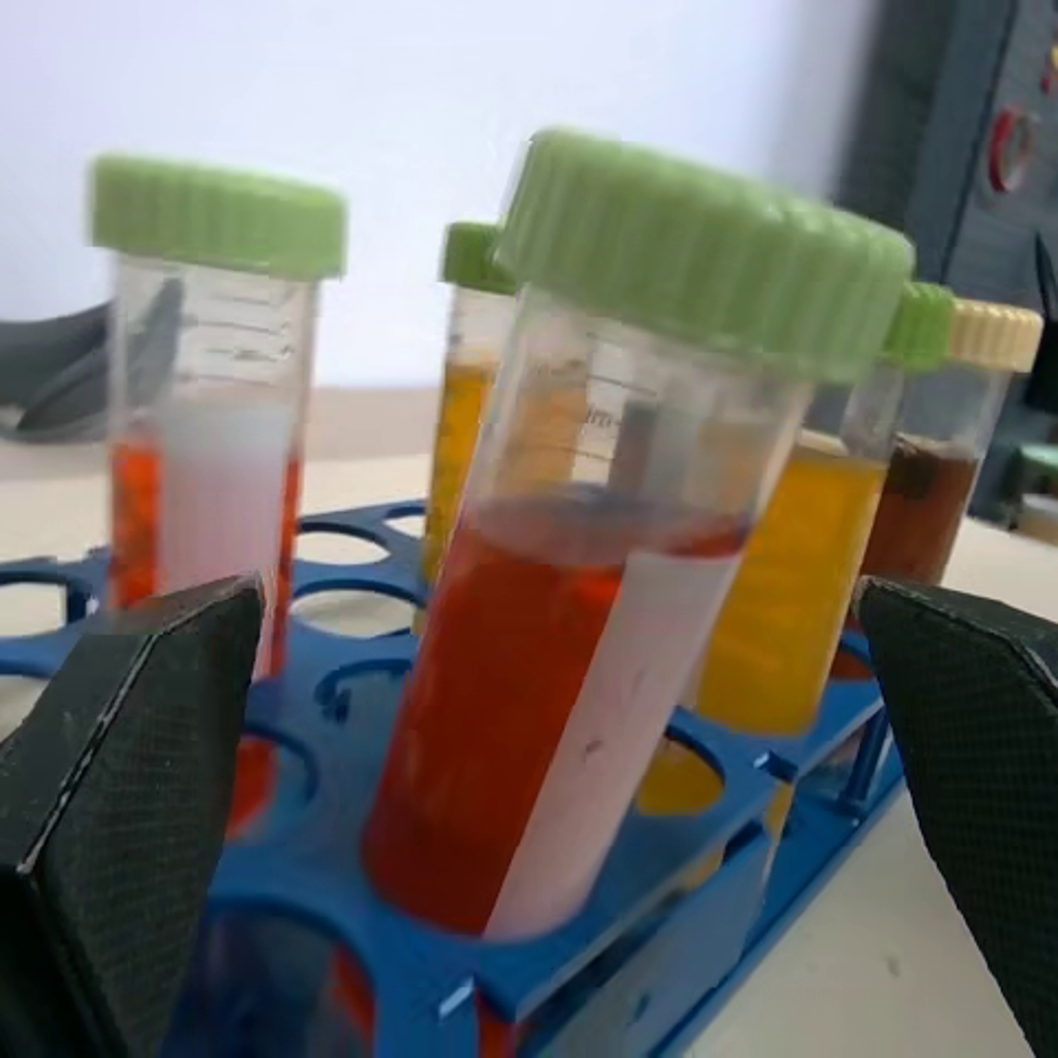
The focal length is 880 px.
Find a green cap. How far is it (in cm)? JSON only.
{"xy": [673, 247], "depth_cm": 6.7}
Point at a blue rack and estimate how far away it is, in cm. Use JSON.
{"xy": [660, 948], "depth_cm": 11.1}
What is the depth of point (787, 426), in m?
0.078
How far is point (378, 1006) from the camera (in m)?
0.081
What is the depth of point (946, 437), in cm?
19.5
